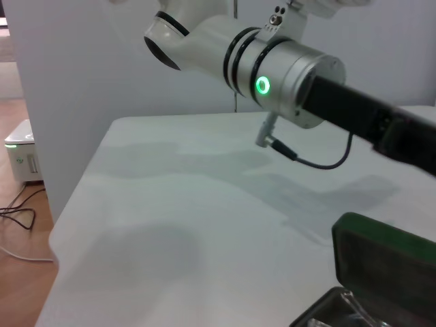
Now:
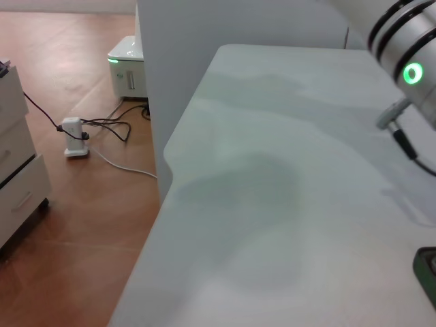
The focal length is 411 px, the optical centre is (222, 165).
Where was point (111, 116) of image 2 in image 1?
[12, 204]
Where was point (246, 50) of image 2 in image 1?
[139, 122]
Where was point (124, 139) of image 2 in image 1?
[28, 227]
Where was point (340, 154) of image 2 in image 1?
[236, 214]
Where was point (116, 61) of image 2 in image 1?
[15, 146]
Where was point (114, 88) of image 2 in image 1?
[15, 174]
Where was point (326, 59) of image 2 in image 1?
[217, 124]
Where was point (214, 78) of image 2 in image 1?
[107, 153]
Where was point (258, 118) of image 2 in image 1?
[153, 188]
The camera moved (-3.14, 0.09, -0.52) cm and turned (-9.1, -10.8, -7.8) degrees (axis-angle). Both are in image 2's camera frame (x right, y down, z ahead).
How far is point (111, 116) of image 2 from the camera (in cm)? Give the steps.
Same point in image 1: (12, 204)
Lens distortion: small
Without the rotation = (12, 204) rotated by (9.1, 10.8, 7.8) degrees = (103, 116)
Shift in x = 103 - 111 = -8 px, too small to triangulate
Depth by eye ≈ 210.7 cm
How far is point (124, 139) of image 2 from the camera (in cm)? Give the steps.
Same point in image 1: (28, 227)
Lens distortion: small
Without the rotation = (28, 227) rotated by (9.1, 10.8, 7.8) degrees = (115, 140)
Shift in x = 115 - 124 = -9 px, too small to triangulate
Depth by eye ≈ 192.8 cm
